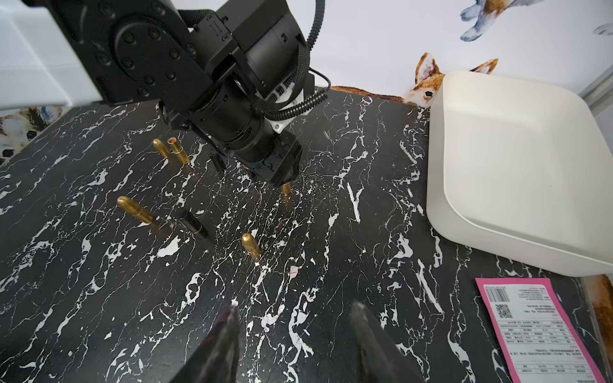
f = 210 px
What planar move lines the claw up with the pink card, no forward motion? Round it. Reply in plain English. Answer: 0.33 m to the right and 0.21 m down, then it's aligned.
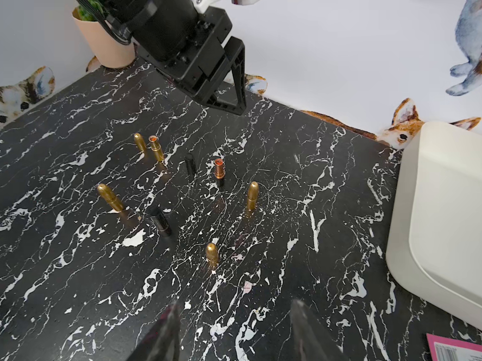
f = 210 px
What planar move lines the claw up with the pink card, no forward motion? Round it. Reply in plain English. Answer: 0.33 m to the right and 0.26 m down, then it's aligned.
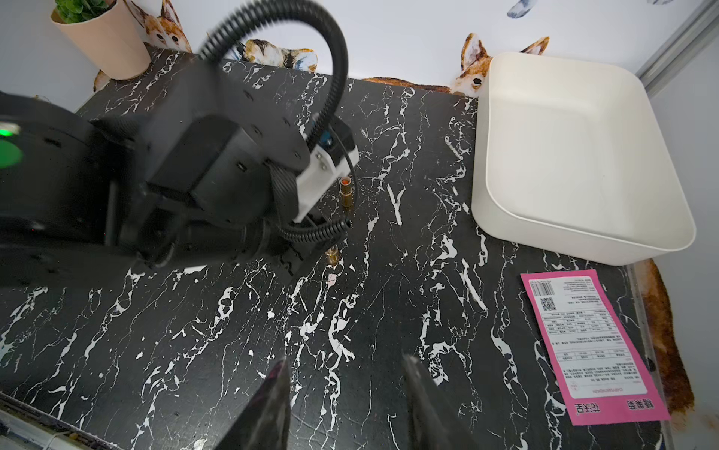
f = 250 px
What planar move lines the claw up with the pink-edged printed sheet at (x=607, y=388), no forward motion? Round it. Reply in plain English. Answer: 0.32 m to the right and 0.22 m down, then it's aligned.
